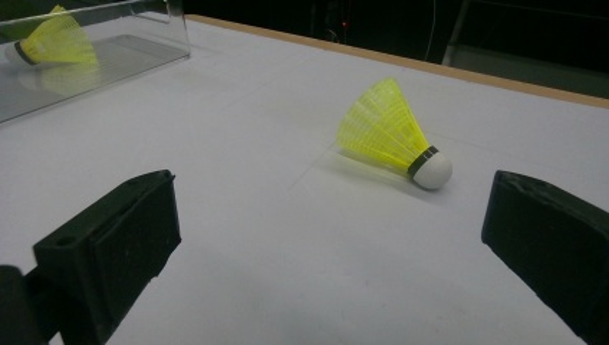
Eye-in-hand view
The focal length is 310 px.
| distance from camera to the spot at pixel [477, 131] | 11 inches. |
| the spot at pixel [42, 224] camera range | 7 inches. |
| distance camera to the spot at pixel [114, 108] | 12 inches. |
